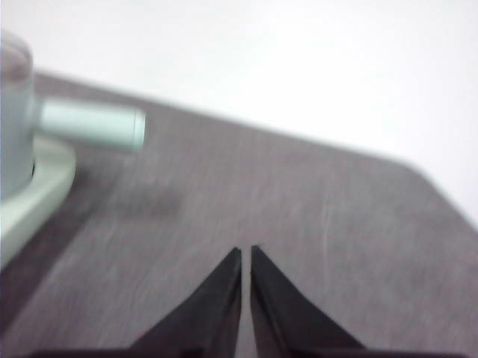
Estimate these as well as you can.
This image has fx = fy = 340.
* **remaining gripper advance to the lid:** 16.8cm
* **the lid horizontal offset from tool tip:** left 17.4cm
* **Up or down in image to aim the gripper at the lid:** up
